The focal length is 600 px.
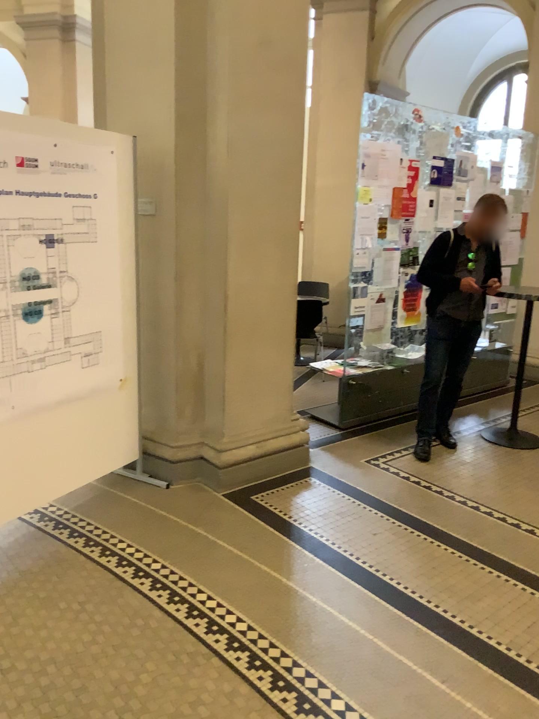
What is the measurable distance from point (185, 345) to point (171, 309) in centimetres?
23

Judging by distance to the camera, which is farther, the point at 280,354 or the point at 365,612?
the point at 280,354

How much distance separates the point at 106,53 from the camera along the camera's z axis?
3379mm

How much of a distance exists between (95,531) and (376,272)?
2.70 meters

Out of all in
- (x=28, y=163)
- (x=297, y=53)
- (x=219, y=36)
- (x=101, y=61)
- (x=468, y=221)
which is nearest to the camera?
(x=28, y=163)

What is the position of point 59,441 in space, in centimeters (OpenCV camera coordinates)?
(-105, 41, 296)

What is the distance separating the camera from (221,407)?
3488 mm

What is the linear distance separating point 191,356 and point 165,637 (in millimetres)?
1651

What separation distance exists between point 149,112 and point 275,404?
1837mm

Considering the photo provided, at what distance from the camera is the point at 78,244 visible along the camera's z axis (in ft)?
9.47

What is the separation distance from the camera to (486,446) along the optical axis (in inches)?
170

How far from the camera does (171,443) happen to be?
360 cm

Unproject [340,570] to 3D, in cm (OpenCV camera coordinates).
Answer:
(31, 96, 269)

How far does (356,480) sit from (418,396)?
1.25 metres

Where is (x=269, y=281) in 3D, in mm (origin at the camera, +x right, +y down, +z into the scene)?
(-7, -449, 3498)

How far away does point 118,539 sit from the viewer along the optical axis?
9.45 feet

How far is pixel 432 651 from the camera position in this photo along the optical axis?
7.21ft

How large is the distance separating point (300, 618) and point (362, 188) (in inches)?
116

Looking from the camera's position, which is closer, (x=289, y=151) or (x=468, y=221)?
(x=289, y=151)

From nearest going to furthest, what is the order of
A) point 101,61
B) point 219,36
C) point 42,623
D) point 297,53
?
point 42,623 < point 219,36 < point 297,53 < point 101,61

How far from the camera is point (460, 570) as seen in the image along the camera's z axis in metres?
2.73

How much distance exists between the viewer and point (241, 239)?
10.9 ft

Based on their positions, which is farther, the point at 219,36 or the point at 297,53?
the point at 297,53
